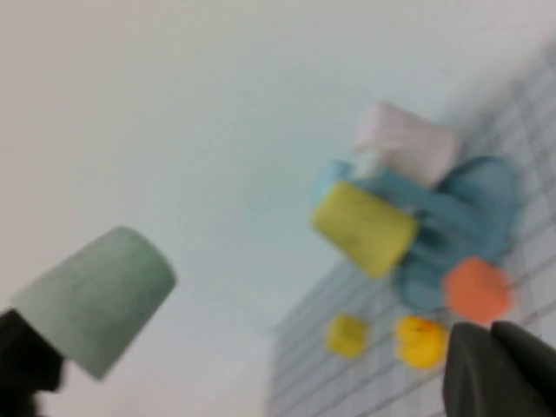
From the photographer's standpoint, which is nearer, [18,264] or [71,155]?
[71,155]

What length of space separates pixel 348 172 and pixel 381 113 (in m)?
0.07

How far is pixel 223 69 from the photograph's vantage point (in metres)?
0.64

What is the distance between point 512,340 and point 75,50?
0.68m

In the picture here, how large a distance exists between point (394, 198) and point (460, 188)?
81 mm

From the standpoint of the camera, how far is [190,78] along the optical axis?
2.169 feet

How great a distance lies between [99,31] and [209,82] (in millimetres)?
144

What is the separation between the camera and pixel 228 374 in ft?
3.63

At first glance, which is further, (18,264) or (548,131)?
(18,264)

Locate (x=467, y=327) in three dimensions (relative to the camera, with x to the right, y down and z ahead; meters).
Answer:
(0.040, 0.023, 0.109)

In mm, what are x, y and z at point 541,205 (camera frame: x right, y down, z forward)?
(222, -8, 434)

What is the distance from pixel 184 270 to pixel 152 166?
23.0cm

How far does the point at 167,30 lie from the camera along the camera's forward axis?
24.54 inches

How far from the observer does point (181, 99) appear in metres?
0.68

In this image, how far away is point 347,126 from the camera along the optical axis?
665 millimetres

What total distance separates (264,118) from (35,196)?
1.383ft

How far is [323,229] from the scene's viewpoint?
0.52 meters

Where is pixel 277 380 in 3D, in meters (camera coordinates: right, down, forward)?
(0.010, 0.250, 0.795)

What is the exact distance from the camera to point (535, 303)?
1.279 ft

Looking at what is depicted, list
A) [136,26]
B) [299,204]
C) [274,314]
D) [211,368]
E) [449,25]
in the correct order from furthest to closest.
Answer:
[211,368], [274,314], [299,204], [136,26], [449,25]

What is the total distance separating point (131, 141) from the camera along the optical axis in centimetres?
74.5

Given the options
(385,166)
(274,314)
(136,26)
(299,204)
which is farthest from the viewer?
(274,314)

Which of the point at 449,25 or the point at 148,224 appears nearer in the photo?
the point at 449,25
